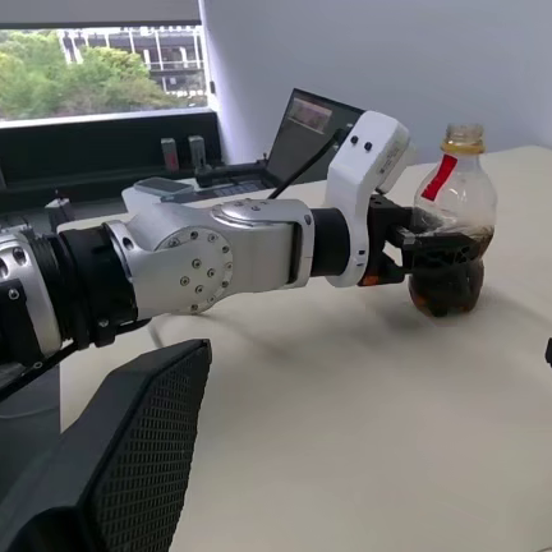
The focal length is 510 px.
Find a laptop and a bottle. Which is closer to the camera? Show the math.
Laptop: at (311, 120), depth ≈ 101.7 cm
Bottle: at (455, 201), depth ≈ 38.8 cm
Compare the depths: 38.8 < 101.7
Closer: bottle
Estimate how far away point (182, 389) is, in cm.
8.7
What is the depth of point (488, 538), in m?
0.257
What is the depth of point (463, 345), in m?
0.402
